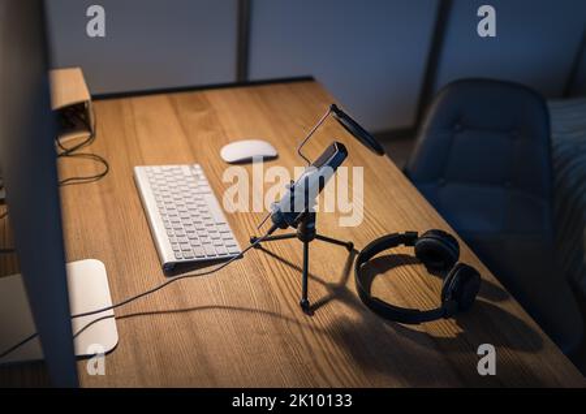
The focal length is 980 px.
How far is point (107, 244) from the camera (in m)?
1.533
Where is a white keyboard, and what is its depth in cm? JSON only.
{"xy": [184, 215], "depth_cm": 158.1}
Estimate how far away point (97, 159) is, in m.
1.740
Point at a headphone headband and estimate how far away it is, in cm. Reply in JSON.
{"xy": [390, 307], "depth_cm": 141.8}
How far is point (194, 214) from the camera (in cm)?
158.9
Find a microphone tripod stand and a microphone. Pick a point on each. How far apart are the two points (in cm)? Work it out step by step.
Microphone tripod stand: at (306, 240), depth ≈ 144.7 cm
Microphone: at (307, 188), depth ≈ 137.7 cm
Gap in the image plane ≈ 7.6 cm
Depth gap = 144.7 − 137.7 = 7.0 cm
Distance = √(gap in the image plane² + depth gap²) = √(7.6² + 7.0²) = 10.3 cm
